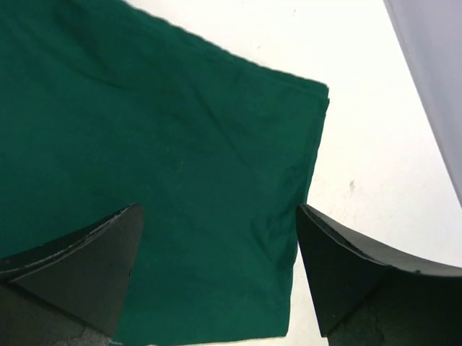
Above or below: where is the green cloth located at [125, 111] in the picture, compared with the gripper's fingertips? above
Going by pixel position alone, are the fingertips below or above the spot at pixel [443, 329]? above
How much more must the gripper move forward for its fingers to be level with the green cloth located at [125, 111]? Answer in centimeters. approx. 11.9 centimetres
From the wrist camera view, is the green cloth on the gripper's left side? yes
